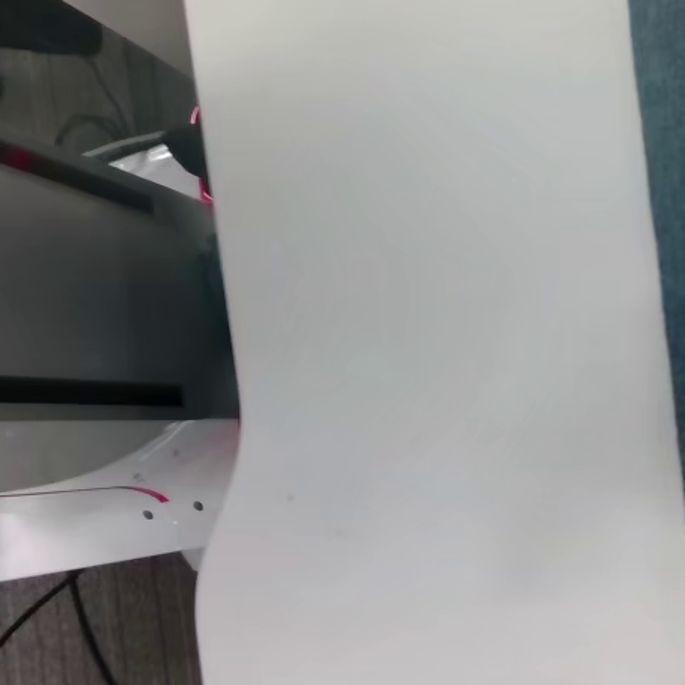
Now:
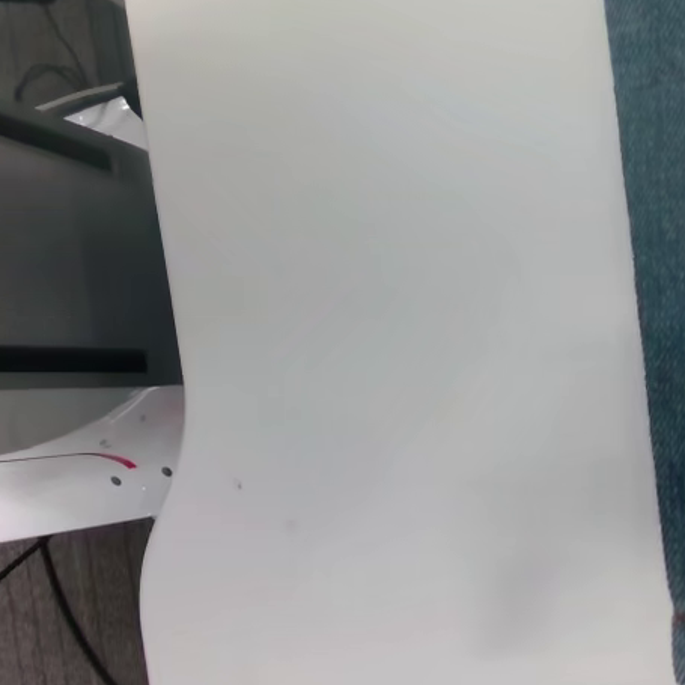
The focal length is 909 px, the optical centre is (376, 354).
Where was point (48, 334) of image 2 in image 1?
[93, 367]
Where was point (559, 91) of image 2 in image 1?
[591, 131]
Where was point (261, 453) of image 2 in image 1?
[313, 463]
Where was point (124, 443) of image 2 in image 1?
[157, 477]
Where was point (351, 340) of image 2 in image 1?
[398, 358]
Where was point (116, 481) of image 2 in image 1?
[148, 514]
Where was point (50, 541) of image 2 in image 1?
[79, 577]
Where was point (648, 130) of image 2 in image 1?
[672, 166]
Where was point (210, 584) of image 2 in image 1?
[263, 587]
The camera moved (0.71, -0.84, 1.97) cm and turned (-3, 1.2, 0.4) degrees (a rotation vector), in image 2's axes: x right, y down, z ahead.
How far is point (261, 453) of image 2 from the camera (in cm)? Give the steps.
Same point in image 1: (313, 463)
Lens distortion: small
Without the rotation = (313, 463) rotated by (3, -1.2, -0.4) degrees = (295, 416)
Disparity in y = 416 − 453 = -37 px
Pixels from centre = 416 − 354 = 62 px
Depth = (focal length × move down − pixels from centre × move ahead) ÷ disparity = (909 × (-0.84) − 62 × 1.97) ÷ (-37) = (-763.56 − 122.14) ÷ (-37) = -885.7 ÷ (-37) = 23.9 cm
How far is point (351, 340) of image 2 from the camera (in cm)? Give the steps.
Same point in image 1: (398, 358)
Lens distortion: small
Without the rotation = (398, 358) rotated by (3, -1.2, -0.4) degrees = (379, 310)
Disparity in y = 310 − 340 = -30 px
Pixels from centre = 310 − 354 = -44 px
Depth = (focal length × move down − pixels from centre × move ahead) ÷ disparity = (909 × (-0.84) − (-44) × 1.97) ÷ (-30) = (-763.56 − (-86.68)) ÷ (-30) = -676.88 ÷ (-30) = 22.6 cm
